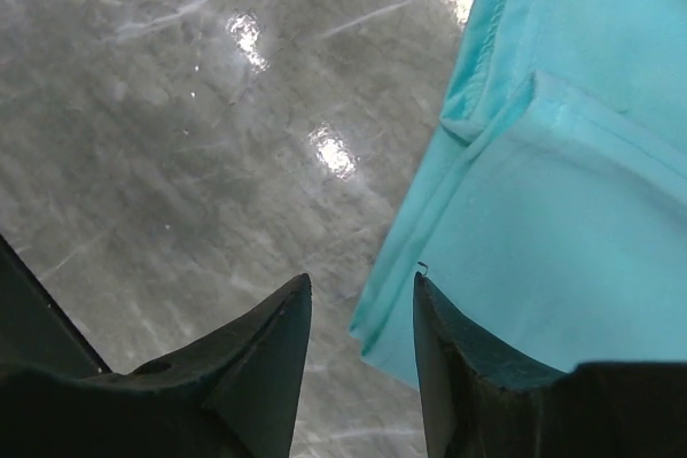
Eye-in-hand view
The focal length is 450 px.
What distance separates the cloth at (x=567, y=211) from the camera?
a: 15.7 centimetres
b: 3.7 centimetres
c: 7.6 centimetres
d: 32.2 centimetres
a: 15.7 centimetres

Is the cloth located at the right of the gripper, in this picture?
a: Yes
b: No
a: Yes

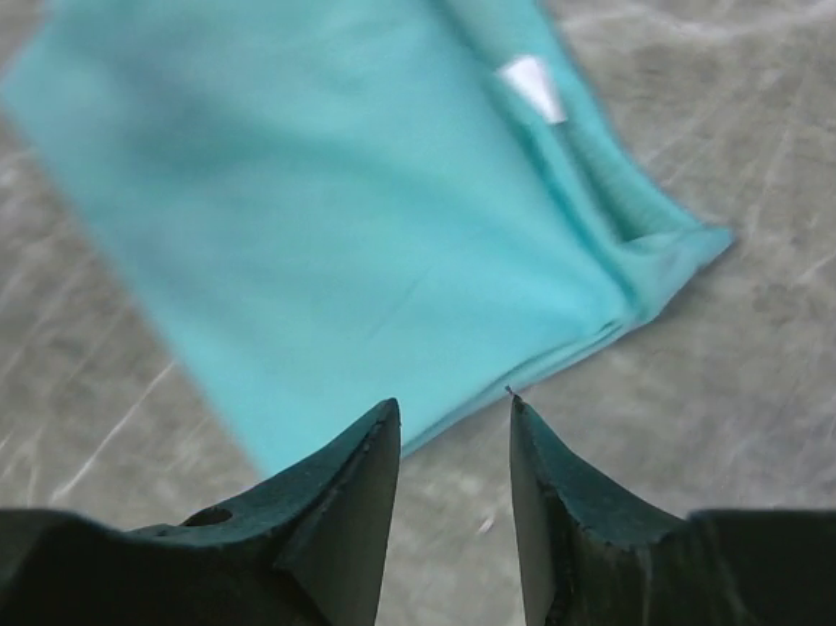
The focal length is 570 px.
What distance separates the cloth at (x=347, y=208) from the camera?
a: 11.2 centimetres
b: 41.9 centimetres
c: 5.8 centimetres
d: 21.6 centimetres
d: 21.6 centimetres

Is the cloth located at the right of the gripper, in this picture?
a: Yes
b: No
b: No

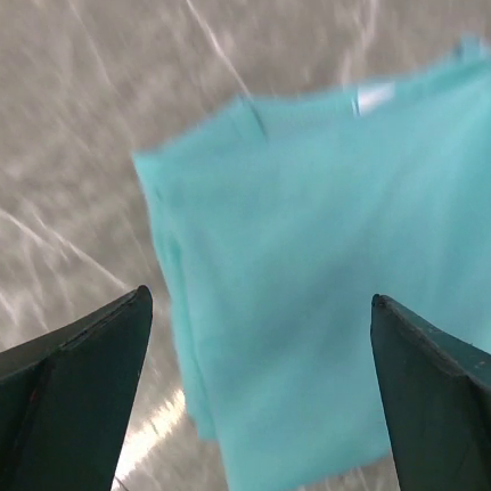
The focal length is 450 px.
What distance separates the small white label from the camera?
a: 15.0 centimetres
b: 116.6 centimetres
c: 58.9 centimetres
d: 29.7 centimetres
d: 29.7 centimetres

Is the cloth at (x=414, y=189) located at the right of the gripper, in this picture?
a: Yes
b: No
a: Yes

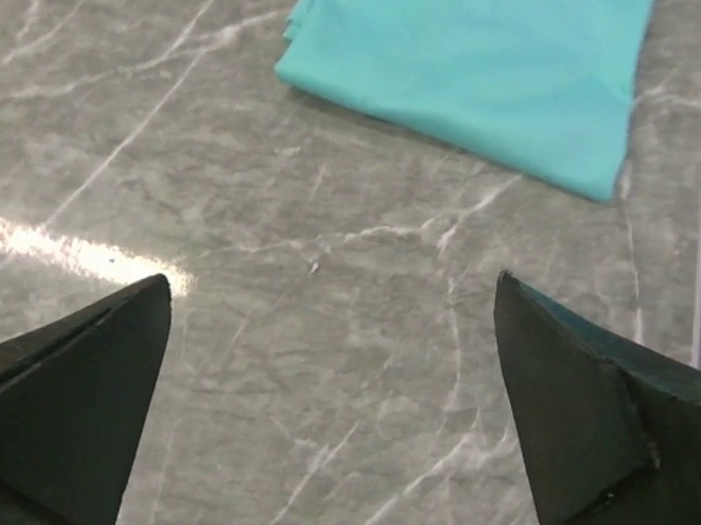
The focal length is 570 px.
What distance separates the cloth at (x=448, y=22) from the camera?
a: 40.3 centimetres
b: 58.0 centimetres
a: 40.3 centimetres

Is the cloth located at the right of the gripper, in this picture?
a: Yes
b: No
a: Yes

